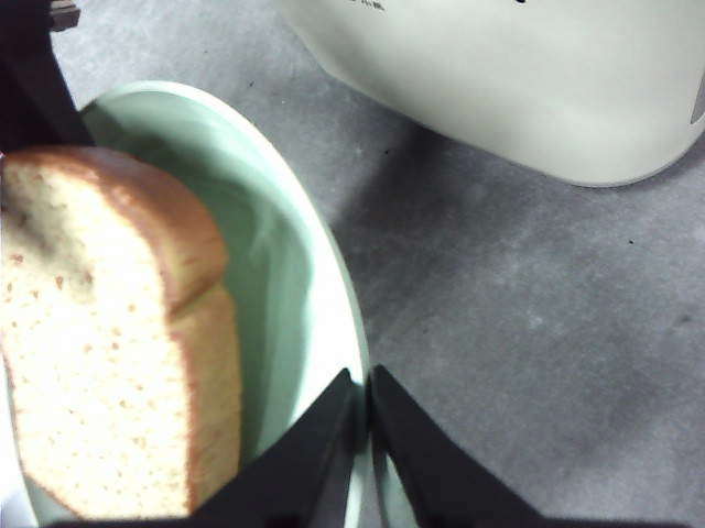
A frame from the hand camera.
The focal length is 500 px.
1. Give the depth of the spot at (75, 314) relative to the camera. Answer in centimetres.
I'd say 12.9 cm.
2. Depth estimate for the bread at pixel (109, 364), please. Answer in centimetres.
Roughly 12.7 cm from the viewpoint.
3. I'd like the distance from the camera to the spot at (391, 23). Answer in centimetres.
Maybe 20.6 cm.
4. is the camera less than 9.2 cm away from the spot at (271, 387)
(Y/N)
N
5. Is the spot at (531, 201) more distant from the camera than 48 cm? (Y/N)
N
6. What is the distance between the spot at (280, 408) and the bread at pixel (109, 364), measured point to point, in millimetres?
Somewhere around 45 mm.
